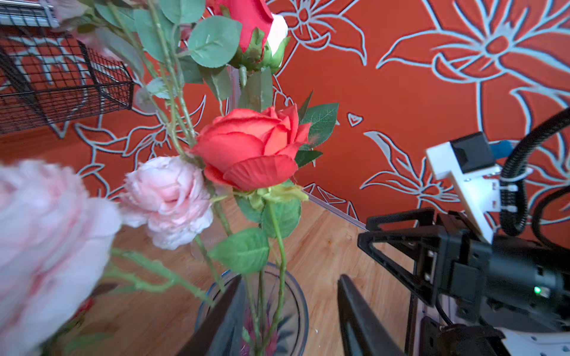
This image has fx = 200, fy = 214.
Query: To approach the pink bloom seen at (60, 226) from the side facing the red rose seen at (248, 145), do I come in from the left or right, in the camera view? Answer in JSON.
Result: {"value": "right"}
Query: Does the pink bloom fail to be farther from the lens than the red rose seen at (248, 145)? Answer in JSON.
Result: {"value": "yes"}
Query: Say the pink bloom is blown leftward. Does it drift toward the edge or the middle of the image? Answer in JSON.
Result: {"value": "the edge"}
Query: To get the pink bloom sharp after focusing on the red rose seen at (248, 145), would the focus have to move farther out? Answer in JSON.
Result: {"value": "no"}
